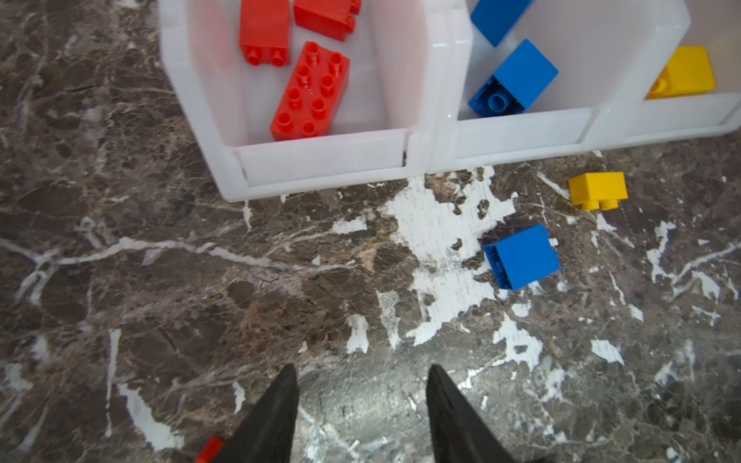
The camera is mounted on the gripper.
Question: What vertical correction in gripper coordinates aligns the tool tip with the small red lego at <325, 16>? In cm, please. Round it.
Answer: Move the gripper 13 cm up.

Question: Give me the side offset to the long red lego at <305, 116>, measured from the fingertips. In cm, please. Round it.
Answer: 3 cm to the left or so.

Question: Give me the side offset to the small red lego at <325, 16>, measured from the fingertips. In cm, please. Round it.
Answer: 2 cm to the left or so.

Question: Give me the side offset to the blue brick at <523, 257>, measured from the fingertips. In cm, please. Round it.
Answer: 11 cm to the right or so.

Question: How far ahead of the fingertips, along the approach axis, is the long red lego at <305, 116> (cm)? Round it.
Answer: 12 cm.

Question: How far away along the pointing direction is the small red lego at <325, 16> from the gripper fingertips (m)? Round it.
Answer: Looks like 0.16 m.

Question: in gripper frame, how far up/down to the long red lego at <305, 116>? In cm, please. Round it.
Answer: Go 7 cm up.

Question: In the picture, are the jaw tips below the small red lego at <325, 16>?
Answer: Yes.

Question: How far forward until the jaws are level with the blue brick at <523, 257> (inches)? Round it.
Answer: About 3 in.

